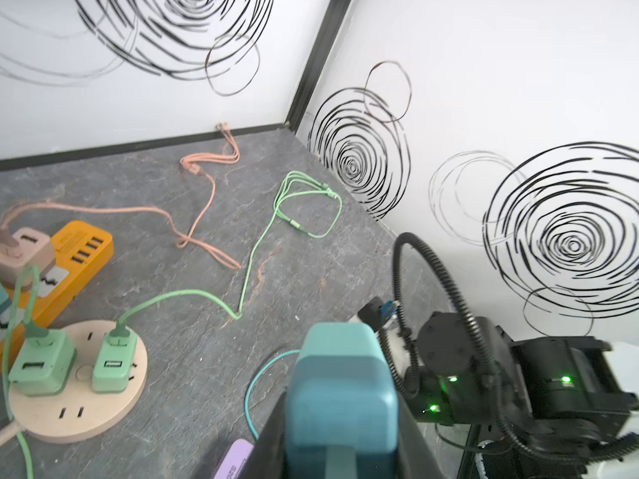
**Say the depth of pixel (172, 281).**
About 16.3 in

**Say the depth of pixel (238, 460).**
About 11.9 in

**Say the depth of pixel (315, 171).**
About 28.2 in

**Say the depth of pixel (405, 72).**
About 24.1 in

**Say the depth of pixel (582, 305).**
About 21.2 in

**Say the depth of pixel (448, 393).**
About 9.8 in

